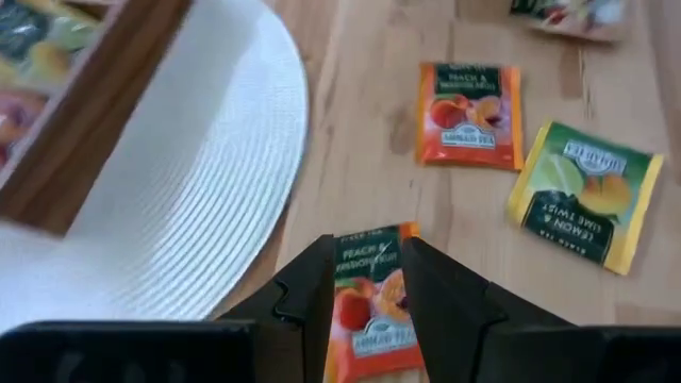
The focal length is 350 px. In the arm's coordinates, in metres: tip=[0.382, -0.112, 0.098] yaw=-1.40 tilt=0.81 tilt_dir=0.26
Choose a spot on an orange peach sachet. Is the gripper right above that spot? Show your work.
Orange peach sachet: pixel (370, 303)
Spot straight below the gripper: (378, 300)
Gap right in the picture ~ -0.004 m
Gap up in the picture ~ -0.001 m
Picture right, in the arm's axes = (cos(yaw), sin(yaw)) = (cos(-1.40), sin(-1.40)) = (0.170, -0.985)
Picture up, in the arm's axes = (-sin(yaw), cos(yaw)) = (0.985, 0.170)
Move = gap right * picture right + gap up * picture up = -0.004 * (0.170, -0.985) + (-0.001) * (0.985, 0.170) = (-0.002, 0.004) m
Target = tip + move = (0.382, -0.112) + (-0.002, 0.004) = (0.380, -0.108) m
Length of the move = sqrt((-0.002)**2 + 0.004**2) = 0.004 m
Lined up (within 0.02 m)? 0.004 < 0.02, so yes
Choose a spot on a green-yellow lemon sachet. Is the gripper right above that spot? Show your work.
Green-yellow lemon sachet: pixel (585, 196)
Spot straight below the gripper: (378, 300)
Gap right in the picture ~ 0.118 m
Gap up in the picture ~ 0.052 m
Picture right, in the arm's axes = (cos(yaw), sin(yaw)) = (cos(-1.40), sin(-1.40)) = (0.170, -0.985)
Picture up, in the arm's axes = (-sin(yaw), cos(yaw)) = (0.985, 0.170)
Move = gap right * picture right + gap up * picture up = 0.118 * (0.170, -0.985) + 0.052 * (0.985, 0.170) = (0.071, -0.107) m
Target = tip + move = (0.382, -0.112) + (0.071, -0.107) = (0.453, -0.219) m
Length of the move = sqrt(0.071**2 + (-0.107)**2) = 0.128 m
Lined up (within 0.02 m)? 0.128 >= 0.02, so no
